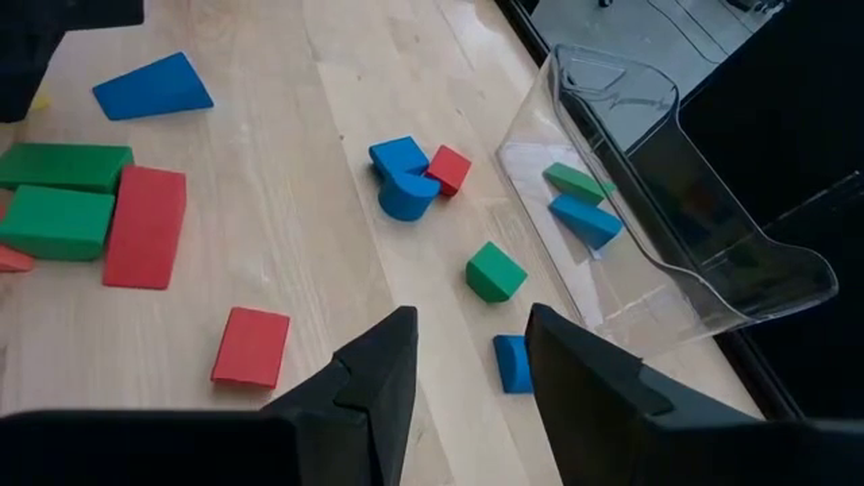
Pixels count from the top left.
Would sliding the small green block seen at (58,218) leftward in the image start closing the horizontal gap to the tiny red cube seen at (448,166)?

No.

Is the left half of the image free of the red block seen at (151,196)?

No.

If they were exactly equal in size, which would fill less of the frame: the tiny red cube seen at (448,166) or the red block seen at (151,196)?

The tiny red cube.

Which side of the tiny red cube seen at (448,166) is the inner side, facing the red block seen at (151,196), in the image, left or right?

Left.

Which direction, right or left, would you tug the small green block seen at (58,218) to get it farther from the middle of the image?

Left.

